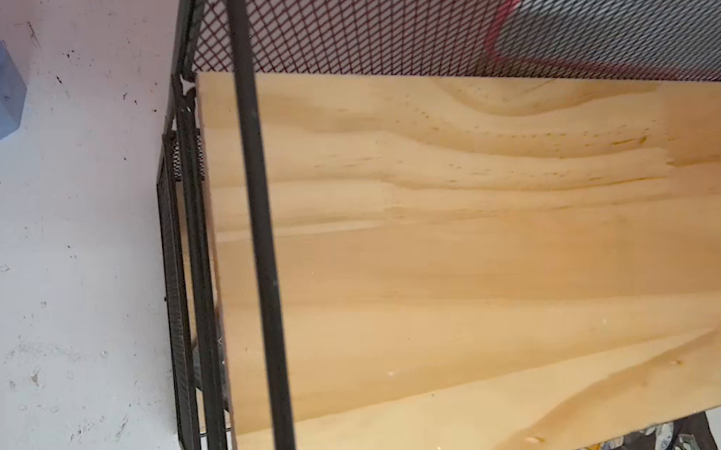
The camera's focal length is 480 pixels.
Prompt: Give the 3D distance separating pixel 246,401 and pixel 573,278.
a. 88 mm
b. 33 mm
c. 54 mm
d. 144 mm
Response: d

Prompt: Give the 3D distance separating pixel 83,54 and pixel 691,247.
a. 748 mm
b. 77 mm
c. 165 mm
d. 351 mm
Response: d

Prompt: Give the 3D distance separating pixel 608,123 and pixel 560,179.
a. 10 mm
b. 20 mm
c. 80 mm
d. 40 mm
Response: d

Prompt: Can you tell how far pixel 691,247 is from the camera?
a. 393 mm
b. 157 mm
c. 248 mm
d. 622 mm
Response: c

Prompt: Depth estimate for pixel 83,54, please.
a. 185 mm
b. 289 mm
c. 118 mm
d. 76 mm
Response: b

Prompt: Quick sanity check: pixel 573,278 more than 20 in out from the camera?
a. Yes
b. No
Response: b

